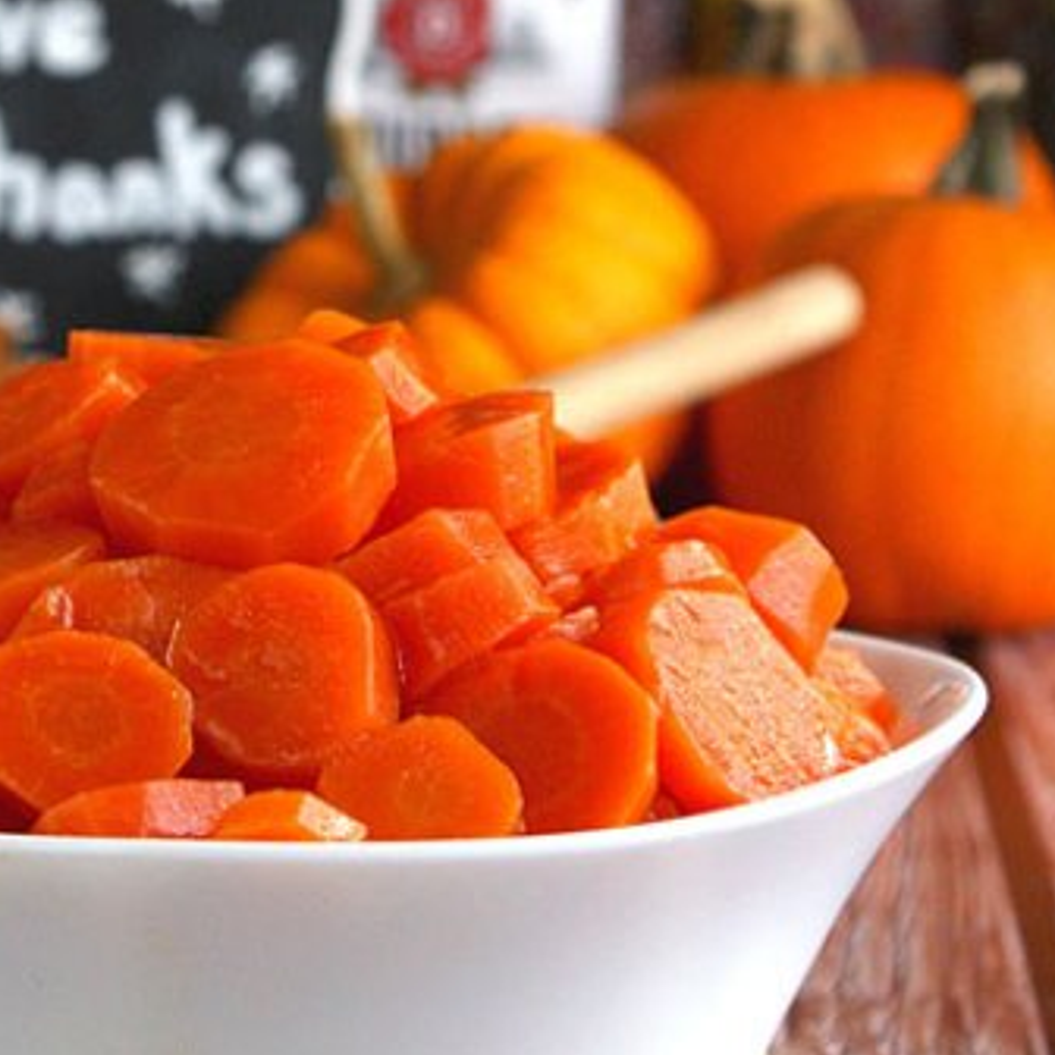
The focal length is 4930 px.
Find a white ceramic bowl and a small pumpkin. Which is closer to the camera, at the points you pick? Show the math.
White ceramic bowl: at (265, 1006), depth ≈ 51.5 cm
Small pumpkin: at (497, 259), depth ≈ 108.1 cm
Depths: 51.5 < 108.1
Closer to the camera: white ceramic bowl
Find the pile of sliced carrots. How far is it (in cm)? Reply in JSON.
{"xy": [230, 616], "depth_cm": 53.2}
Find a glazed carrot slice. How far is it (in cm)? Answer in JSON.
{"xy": [249, 459], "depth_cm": 54.2}
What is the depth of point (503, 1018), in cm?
52.5
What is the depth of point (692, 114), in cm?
122.9
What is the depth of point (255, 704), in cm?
52.8
